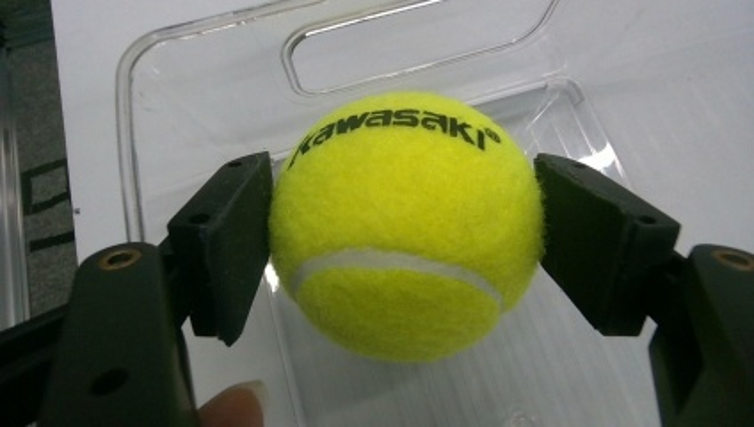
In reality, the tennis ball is 65 millimetres wide.
